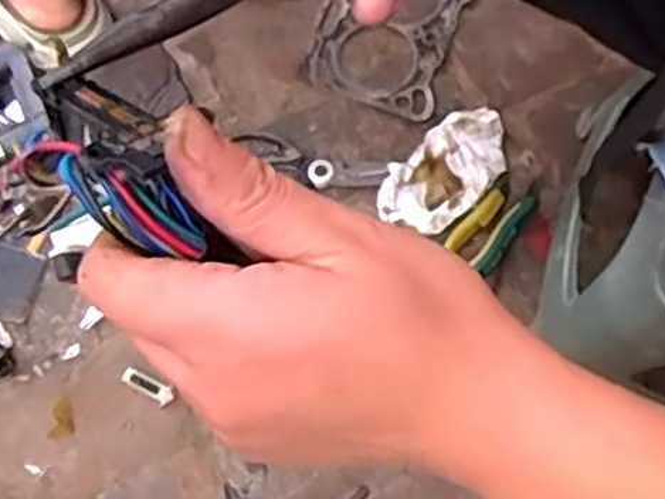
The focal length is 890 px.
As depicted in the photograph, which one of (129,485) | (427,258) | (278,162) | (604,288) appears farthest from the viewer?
(278,162)

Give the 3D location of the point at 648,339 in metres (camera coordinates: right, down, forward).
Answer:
(0.212, 0.060, 0.604)

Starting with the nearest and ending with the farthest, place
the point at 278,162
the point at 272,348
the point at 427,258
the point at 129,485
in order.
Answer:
1. the point at 272,348
2. the point at 427,258
3. the point at 129,485
4. the point at 278,162

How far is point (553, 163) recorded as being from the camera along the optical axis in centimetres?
86.6

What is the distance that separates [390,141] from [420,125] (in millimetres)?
33

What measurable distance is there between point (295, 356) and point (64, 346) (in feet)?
1.996

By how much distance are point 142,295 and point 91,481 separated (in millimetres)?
579

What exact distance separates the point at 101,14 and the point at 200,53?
0.101 meters

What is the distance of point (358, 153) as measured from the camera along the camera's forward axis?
2.764 ft

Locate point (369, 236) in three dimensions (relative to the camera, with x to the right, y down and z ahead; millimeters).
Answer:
(10, -4, 233)

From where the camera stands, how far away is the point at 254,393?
223mm

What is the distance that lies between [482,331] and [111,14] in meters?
0.714

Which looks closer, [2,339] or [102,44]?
[102,44]

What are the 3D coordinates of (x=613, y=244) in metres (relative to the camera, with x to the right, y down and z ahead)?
(0.268, -0.005, 0.860)

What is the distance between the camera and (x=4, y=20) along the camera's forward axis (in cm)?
81.7

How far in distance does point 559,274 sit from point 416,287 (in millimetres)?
526

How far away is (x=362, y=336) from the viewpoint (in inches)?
8.78

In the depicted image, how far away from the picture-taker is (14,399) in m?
0.758

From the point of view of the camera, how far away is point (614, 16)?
51.2cm

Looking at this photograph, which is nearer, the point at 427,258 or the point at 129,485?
the point at 427,258

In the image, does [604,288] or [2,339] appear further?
[2,339]

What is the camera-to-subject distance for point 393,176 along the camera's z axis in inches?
32.05

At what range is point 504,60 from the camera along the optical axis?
2.885ft
